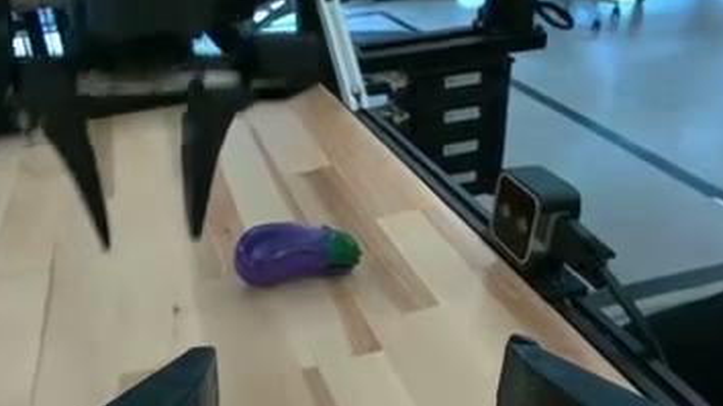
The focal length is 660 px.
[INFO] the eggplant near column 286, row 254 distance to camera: 394 mm
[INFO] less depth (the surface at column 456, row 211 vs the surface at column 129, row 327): the surface at column 129, row 327
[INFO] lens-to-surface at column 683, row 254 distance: 2102 mm
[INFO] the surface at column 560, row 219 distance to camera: 376 mm
